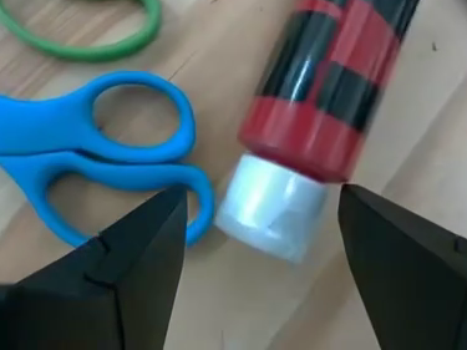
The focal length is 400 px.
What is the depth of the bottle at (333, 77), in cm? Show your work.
Physical size ≈ 3.1 cm
Endpoints: (274, 53), (380, 97)
Size in pixels = √((380 − 274)² + (97 − 53)²) = 115 px
Depth = focal length × physical size / size in pixels = 400 × 3.1 / 115 = 10.8 cm
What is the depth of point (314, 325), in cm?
13.3
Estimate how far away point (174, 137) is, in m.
0.12
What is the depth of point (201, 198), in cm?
12.4
